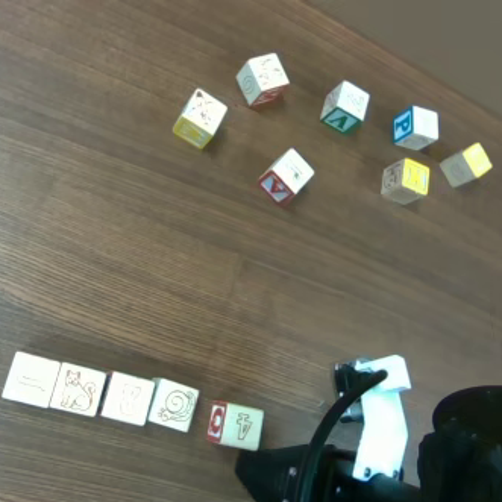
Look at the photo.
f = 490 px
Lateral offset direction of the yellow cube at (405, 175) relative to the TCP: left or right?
right

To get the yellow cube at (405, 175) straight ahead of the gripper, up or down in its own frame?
down

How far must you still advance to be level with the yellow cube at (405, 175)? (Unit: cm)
about 37.6cm

